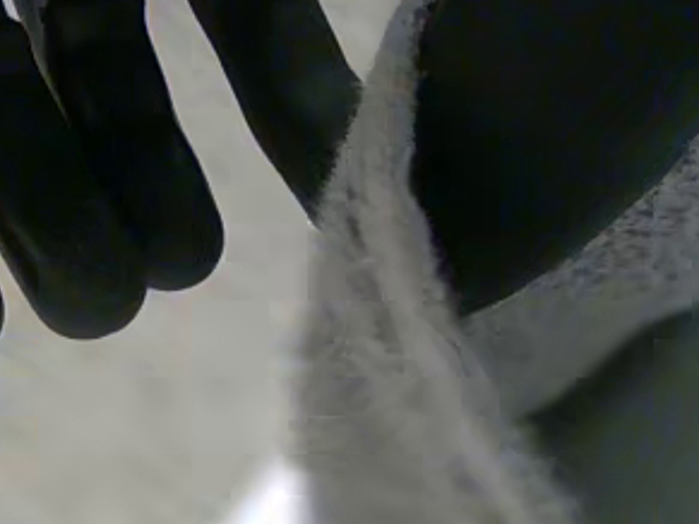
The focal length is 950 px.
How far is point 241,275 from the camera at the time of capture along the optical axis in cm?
61.7

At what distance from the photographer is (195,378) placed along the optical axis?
0.604 metres

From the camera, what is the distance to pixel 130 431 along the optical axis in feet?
1.929

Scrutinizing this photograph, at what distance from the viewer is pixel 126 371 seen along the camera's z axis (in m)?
0.589

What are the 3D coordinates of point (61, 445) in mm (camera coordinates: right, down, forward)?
(-182, 116, 572)

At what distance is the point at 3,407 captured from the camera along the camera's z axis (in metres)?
0.562

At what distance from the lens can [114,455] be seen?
1.914ft

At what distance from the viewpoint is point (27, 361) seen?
0.568 meters

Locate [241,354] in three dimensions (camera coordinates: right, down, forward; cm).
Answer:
(-7.1, 6.1, 61.5)

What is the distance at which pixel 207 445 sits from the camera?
60.4cm

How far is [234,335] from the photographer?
0.614m
